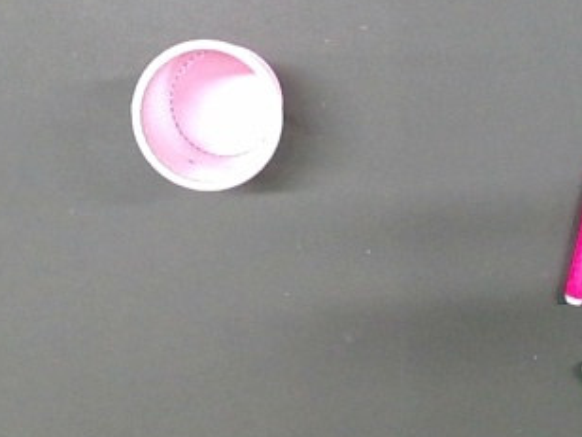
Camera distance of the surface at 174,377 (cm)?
That's 58.5 centimetres.
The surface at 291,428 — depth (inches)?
It's about 23.4 inches away.
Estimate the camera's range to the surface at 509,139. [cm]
Estimated at 53.3 centimetres.
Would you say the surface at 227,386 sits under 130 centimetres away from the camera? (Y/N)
Y
